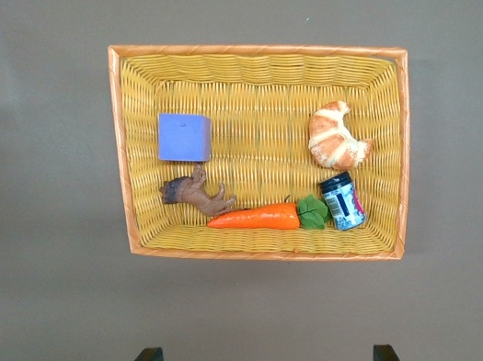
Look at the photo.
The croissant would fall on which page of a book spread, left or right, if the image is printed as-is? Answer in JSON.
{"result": "right"}
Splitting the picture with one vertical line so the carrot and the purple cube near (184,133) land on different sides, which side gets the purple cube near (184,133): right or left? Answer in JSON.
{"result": "left"}
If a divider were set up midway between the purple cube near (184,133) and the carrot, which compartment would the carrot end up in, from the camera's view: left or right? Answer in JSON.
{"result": "right"}
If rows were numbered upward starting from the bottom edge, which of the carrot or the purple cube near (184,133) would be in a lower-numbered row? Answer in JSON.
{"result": "the carrot"}
